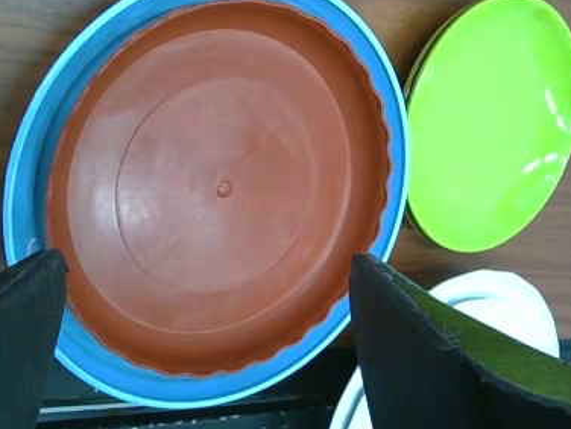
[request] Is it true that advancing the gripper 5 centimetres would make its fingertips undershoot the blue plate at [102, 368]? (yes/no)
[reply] no
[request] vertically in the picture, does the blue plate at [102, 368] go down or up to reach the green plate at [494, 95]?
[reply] up
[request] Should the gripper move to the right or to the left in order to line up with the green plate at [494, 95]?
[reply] right
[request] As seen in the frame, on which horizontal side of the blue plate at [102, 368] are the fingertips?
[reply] right
